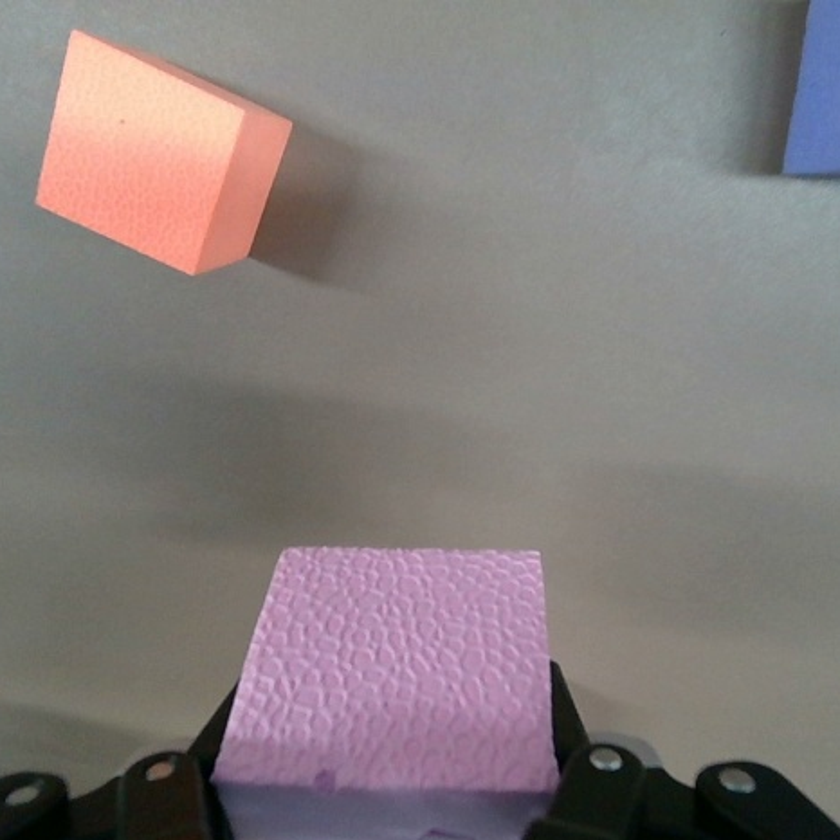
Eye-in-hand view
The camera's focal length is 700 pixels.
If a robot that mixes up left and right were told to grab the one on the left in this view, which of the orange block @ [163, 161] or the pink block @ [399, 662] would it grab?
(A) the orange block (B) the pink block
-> B
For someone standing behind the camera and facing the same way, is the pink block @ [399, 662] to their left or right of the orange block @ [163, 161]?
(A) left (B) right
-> B
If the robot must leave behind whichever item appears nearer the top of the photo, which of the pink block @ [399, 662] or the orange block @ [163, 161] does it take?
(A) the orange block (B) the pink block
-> B
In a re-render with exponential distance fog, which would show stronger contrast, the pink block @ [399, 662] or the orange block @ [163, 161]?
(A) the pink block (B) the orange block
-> A
